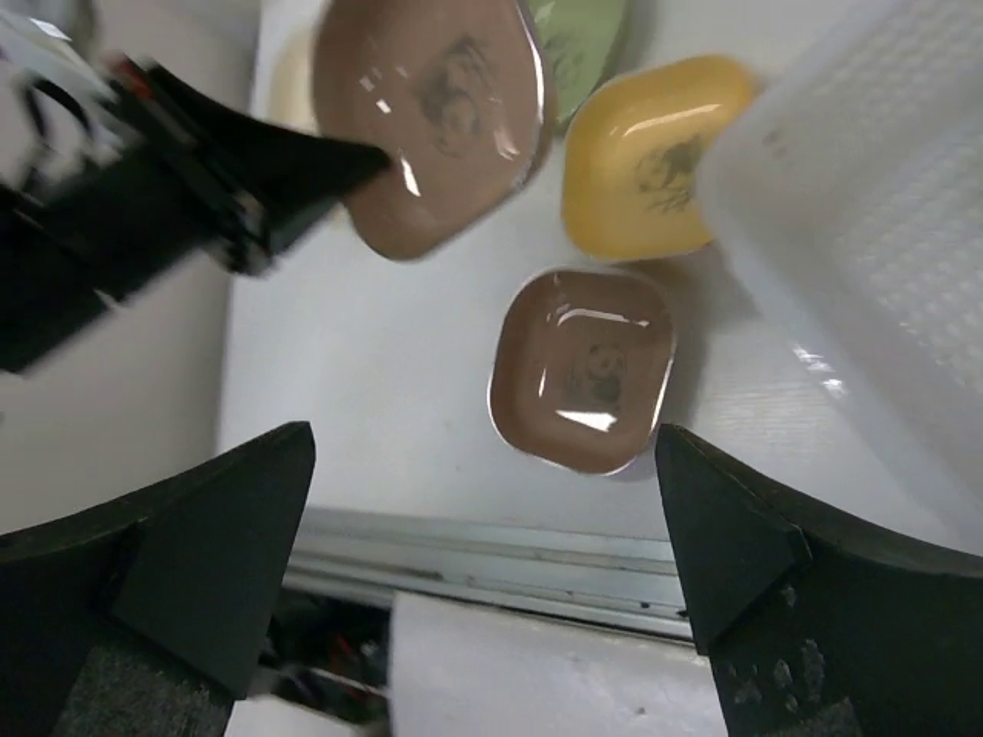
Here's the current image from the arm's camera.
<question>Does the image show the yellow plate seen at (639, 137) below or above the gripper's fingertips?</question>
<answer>In the image, the yellow plate seen at (639, 137) is above the gripper's fingertips.</answer>
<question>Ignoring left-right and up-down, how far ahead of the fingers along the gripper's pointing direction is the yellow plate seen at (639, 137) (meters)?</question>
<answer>Approx. 0.350 meters.</answer>
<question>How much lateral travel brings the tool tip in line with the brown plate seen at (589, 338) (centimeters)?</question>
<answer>6.9 centimeters to the right or so.</answer>
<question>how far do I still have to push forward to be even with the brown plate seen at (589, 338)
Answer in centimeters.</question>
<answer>Still 23.4 centimeters.</answer>
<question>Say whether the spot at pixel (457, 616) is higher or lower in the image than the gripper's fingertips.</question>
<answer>In the image, the spot at pixel (457, 616) appears lower than the gripper's fingertips.</answer>
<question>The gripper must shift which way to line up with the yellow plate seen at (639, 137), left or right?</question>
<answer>From what I can see, right.</answer>
